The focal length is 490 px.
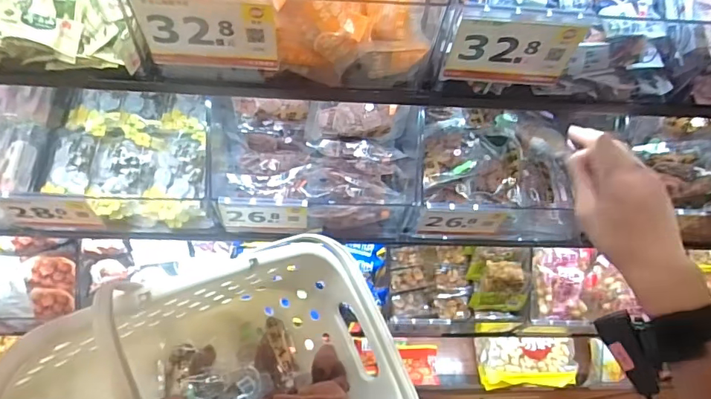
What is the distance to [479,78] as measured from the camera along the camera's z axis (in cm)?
39.6

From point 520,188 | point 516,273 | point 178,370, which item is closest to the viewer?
point 178,370

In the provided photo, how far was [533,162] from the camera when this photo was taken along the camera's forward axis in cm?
64.3

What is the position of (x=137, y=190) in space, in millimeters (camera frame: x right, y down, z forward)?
(-252, -10, 563)

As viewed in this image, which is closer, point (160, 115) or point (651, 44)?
point (651, 44)

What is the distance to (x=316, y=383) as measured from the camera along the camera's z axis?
550 millimetres

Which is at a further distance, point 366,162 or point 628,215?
point 366,162

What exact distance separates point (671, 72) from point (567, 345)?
0.671 meters

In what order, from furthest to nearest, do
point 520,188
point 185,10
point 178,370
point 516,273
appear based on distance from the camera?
point 516,273, point 520,188, point 178,370, point 185,10

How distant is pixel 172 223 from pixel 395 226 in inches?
10.28

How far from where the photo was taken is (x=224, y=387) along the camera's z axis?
1.777 ft

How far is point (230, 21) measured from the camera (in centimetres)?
33.6

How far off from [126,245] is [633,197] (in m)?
0.619

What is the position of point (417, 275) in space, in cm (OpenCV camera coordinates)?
(10.1, 12.4, 79.0)

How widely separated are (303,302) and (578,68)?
381mm

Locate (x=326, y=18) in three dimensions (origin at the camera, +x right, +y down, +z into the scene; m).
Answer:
(-0.020, -0.128, 0.348)

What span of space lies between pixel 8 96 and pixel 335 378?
0.533m

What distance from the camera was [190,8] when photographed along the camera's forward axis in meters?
0.328

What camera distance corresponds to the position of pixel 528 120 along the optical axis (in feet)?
2.152

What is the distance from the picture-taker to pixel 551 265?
752mm

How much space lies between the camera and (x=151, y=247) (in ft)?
2.273

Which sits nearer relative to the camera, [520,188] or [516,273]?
[520,188]

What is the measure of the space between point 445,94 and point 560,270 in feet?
1.506
